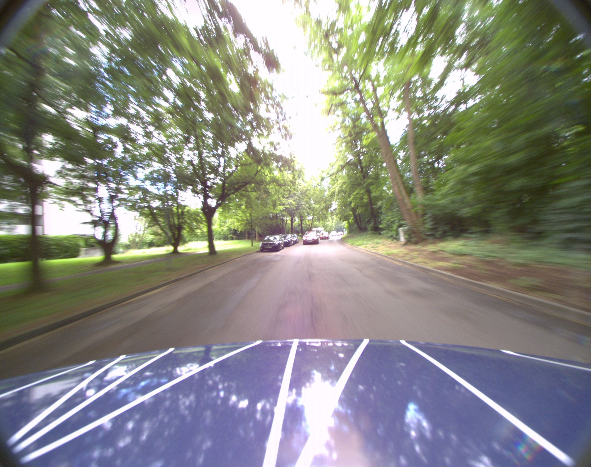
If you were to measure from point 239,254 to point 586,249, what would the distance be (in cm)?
1616

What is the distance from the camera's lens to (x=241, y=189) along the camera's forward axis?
19788mm

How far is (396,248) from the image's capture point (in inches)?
515

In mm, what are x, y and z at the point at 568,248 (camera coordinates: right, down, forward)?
(6770, 325, 5157)

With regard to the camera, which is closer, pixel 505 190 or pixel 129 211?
pixel 505 190

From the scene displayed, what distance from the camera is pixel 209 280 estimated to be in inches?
308

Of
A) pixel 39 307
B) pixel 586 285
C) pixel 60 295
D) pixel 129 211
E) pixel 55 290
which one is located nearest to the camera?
pixel 586 285

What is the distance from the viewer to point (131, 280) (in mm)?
7880

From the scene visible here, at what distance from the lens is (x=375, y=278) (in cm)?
732

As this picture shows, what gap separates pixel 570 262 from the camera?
16.0ft

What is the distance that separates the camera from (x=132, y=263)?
52.0 feet

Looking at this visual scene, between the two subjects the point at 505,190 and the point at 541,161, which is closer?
the point at 541,161

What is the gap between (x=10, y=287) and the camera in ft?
30.0

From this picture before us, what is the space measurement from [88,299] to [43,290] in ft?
4.37

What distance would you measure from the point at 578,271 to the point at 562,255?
1057 mm

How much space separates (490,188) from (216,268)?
12.2 metres

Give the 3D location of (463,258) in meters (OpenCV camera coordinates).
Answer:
(5.94, 0.80, 7.38)

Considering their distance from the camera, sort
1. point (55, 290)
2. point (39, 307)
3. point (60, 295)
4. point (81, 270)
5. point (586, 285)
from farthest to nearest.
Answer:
point (81, 270)
point (55, 290)
point (60, 295)
point (39, 307)
point (586, 285)

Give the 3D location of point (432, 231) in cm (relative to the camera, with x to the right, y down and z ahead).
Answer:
(765, -27, 1169)

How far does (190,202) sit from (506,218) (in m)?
26.2

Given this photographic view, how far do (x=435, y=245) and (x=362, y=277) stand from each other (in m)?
5.76

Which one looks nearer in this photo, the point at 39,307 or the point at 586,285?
the point at 586,285

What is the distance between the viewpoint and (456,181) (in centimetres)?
721
